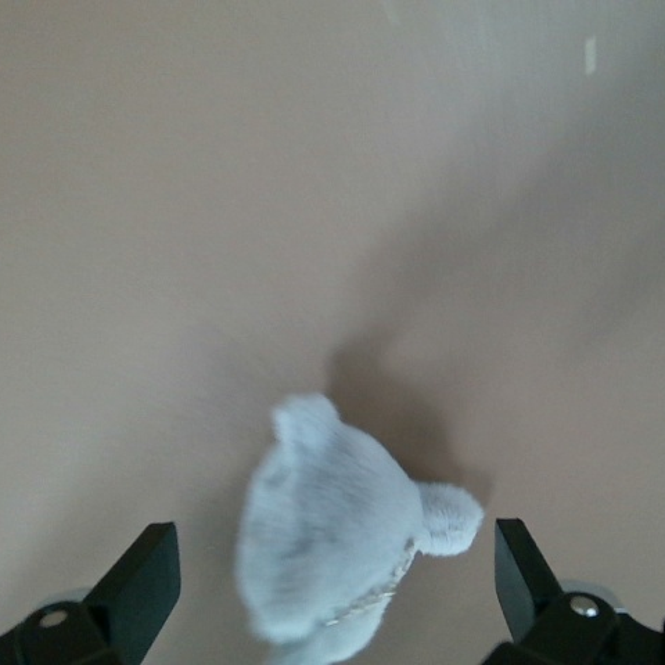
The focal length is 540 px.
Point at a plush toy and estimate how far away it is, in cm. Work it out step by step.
Location: (337, 522)
Opposite edges: (264, 638), (388, 453)
Apparent size = √((388 - 264)² + (638 - 453)²) = 223 px
True size ≈ 8.3 cm
Depth = focal length × true size / apparent size = 540 × 8.3 / 223 = 20.1 cm
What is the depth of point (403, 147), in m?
0.230
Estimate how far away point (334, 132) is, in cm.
23.0
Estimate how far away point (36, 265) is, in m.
0.250
